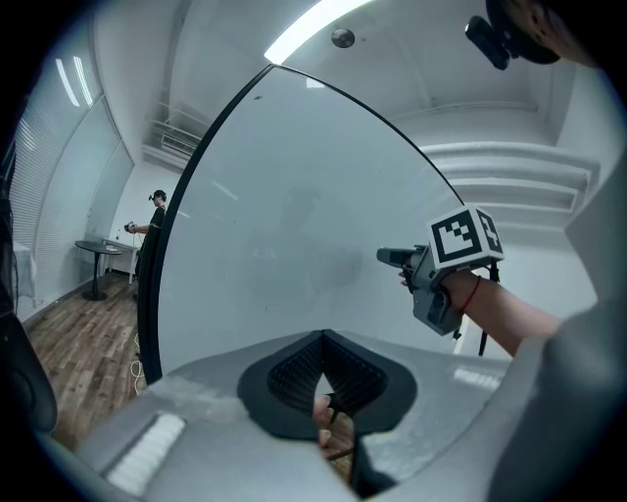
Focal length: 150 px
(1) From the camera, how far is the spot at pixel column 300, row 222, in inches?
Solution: 11.0 in
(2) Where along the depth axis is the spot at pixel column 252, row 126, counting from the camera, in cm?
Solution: 24.2 cm
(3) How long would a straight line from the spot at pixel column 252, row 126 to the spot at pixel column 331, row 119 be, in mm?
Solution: 214 mm
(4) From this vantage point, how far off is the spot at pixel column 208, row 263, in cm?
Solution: 21.5 cm
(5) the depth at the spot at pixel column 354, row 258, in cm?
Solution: 32.5 cm
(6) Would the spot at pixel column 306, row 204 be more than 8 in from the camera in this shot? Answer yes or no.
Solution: yes
